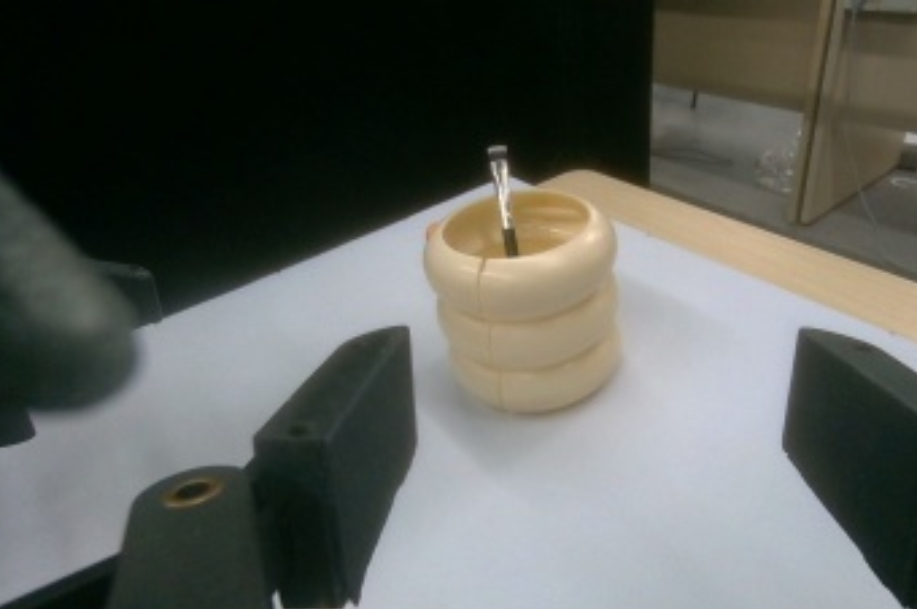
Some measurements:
[INFO] object width the cup at (524, 305): 10 cm.
[INFO] depth of the cup at (524, 305): 29 cm.
